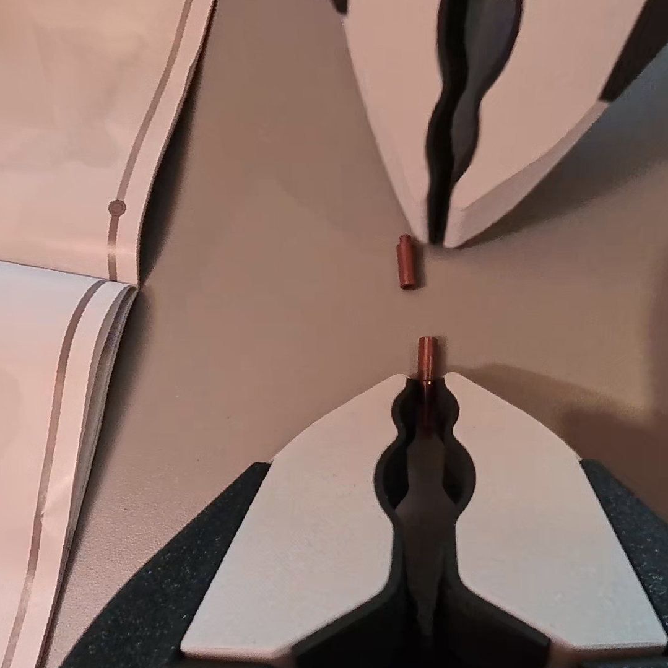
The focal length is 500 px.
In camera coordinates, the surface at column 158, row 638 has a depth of 65 millimetres.
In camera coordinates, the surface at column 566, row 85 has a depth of 109 millimetres.
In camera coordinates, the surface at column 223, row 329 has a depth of 159 millimetres.
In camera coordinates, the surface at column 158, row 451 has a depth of 150 millimetres.
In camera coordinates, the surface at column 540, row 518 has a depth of 74 millimetres.
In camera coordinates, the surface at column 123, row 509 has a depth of 147 millimetres.
